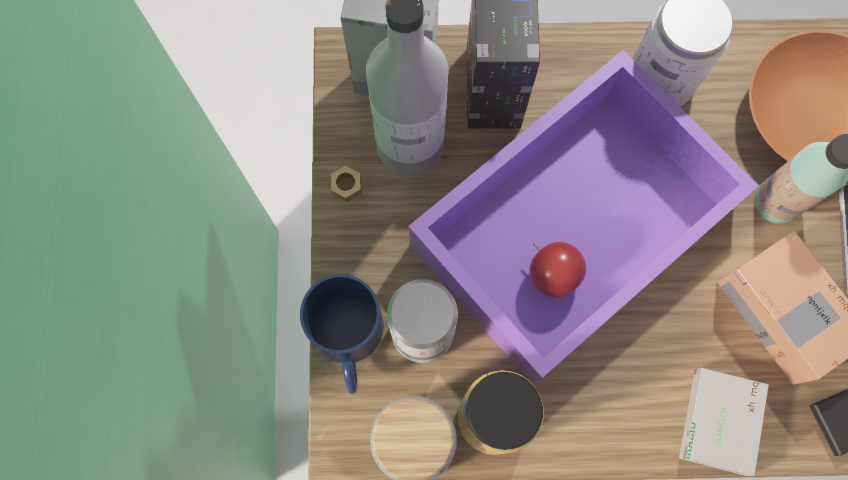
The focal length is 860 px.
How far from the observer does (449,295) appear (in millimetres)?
807

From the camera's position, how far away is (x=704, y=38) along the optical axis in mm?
853

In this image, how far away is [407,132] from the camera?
0.838 meters

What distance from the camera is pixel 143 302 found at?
0.976 metres

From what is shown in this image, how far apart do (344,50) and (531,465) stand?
20.02 inches

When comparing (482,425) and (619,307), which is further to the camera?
(619,307)

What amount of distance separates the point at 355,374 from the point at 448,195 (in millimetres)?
206

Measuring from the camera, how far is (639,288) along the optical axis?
0.855 m

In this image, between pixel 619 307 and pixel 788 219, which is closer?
pixel 619 307

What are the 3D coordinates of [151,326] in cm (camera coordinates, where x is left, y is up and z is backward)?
(31.7, -10.1, -100.3)

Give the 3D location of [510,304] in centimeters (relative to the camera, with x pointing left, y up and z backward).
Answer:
(-9.3, -6.9, -92.4)

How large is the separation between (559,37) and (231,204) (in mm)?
673

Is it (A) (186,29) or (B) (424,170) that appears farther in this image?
(A) (186,29)

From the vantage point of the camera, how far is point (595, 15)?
2056 millimetres

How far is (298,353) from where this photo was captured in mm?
1855

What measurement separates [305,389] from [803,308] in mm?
1187

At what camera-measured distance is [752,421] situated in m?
0.871
